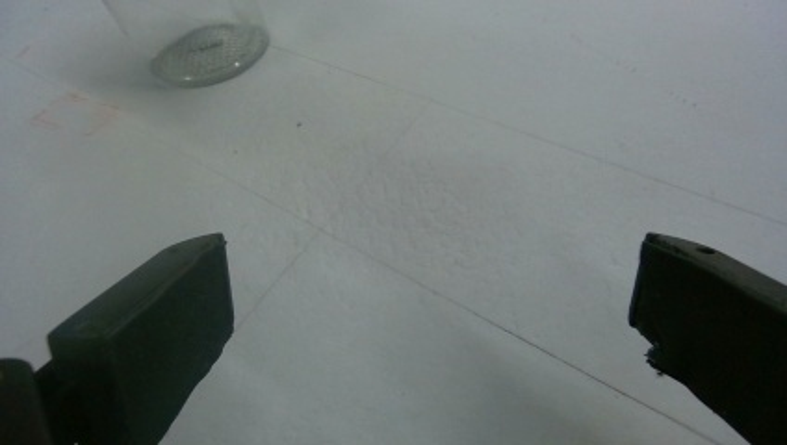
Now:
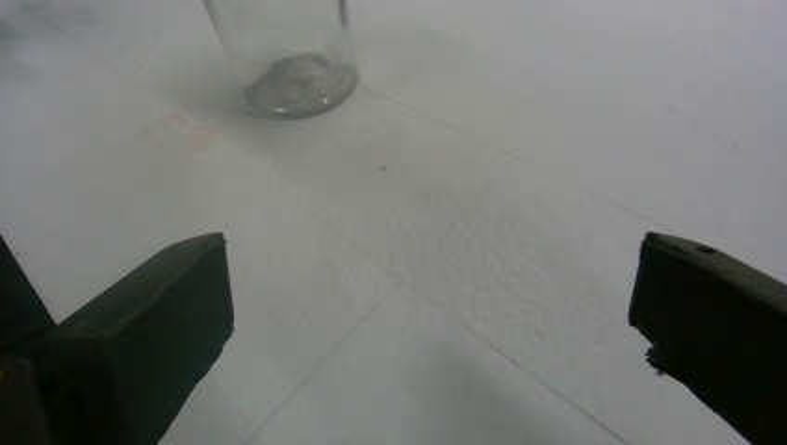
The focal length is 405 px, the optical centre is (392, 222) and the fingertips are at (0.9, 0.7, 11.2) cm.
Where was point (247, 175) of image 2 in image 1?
[157, 147]
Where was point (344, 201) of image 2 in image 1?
[259, 161]
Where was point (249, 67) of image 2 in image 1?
[151, 39]
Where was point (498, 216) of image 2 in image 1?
[415, 157]
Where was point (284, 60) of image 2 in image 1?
[189, 29]
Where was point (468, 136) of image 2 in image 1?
[383, 84]
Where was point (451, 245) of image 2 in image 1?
[370, 190]
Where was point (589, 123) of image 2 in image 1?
[501, 61]
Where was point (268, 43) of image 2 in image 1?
[169, 13]
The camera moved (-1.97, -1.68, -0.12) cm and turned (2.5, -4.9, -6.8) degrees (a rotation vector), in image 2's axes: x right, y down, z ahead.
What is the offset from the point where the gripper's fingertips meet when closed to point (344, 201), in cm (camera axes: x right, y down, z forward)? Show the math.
In image 1: (259, 161)
Lens distortion: small
With the camera's turn undone = (259, 161) rotated by (-2.5, 4.9, 6.8) degrees = (304, 167)
Disparity in x = 304 - 344 = -40 px
Pixels from centre = 304 - 392 = -88 px
Depth = (focal length * move right - pixels from centre * move ahead) / disparity = (405 * (-1.97) - (-88) * (-0.12)) / (-40) = (-797.85 - 10.56) / (-40) = -808.41 / (-40) = 20.2 cm
Right of the camera = (x - centre x) * depth / focal length = (344 - 392) * 20.2 / 405 = -2.4 cm
Down from the camera = (y - centre y) * depth / focal length = (201 - 222) * 20.2 / 405 = -1.0 cm
From the fingertips = (right, down, depth) - fingertips = (-2.4, -1.0, 20.2) - (0.9, 0.7, 11.2) = (-3.3, -1.7, 9.0) cm
Between the fingers? no
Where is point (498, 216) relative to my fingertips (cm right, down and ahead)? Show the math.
In image 1: (415, 157)
Lens distortion: small
With the camera's turn undone = (415, 157) rotated by (-2.5, 4.9, 6.8) degrees = (456, 180)
Disparity in x = 456 - 498 = -42 px
Pixels from centre = 456 - 392 = 64 px
Depth = (focal length * move right - pixels from centre * move ahead) / disparity = (405 * (-1.97) - 64 * (-0.12)) / (-42) = (-797.85 - (-7.68)) / (-42) = -790.17 / (-42) = 18.8 cm
Right of the camera = (x - centre x) * depth / focal length = (498 - 392) * 18.8 / 405 = 4.9 cm
Down from the camera = (y - centre y) * depth / focal length = (216 - 222) * 18.8 / 405 = -0.3 cm
From the fingertips = (right, down, depth) - fingertips = (4.9, -0.3, 18.8) - (0.9, 0.7, 11.2) = (4.0, -1.0, 7.6) cm
Between the fingers? no
